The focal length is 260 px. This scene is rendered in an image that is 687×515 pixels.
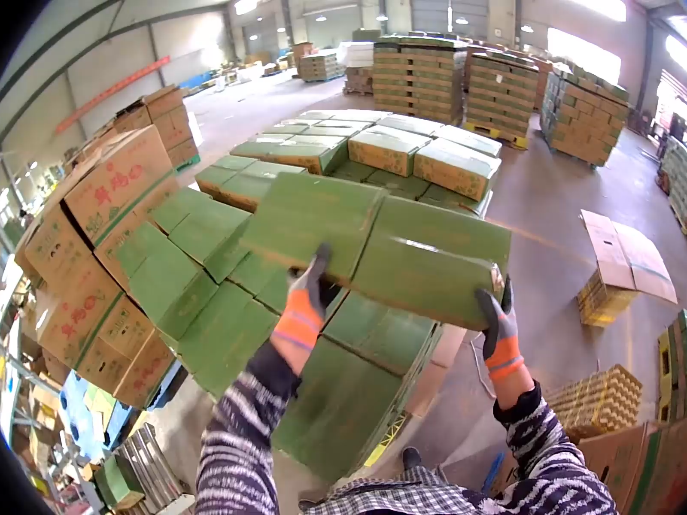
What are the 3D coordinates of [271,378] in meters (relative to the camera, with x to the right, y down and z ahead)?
(-0.106, 0.173, 0.341)

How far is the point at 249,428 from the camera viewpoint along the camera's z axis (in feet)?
0.948

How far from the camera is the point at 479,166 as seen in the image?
719mm

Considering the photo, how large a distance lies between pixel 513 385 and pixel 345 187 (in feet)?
1.524

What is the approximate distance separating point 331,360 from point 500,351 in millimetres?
307

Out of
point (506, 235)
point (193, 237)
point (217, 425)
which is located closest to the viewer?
point (217, 425)

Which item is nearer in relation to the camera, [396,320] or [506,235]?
[506,235]

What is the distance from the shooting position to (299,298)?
15.80 inches

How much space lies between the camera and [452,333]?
1.263 meters

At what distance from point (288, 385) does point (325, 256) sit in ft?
0.718

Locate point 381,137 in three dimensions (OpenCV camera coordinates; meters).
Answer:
(0.132, -0.440, 0.886)

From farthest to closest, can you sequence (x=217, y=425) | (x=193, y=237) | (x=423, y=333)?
(x=193, y=237) > (x=423, y=333) > (x=217, y=425)

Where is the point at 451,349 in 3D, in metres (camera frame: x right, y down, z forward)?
(0.560, 0.487, 1.239)

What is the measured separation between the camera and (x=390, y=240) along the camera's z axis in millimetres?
458

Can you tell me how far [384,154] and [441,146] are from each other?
0.206 metres

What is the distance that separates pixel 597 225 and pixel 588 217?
0.287 ft

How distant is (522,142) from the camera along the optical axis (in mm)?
3004

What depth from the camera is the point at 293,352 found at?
1.224 ft

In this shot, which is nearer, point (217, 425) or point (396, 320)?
point (217, 425)

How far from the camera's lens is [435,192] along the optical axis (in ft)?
2.565

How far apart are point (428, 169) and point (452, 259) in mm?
480

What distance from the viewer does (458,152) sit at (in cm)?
78.0
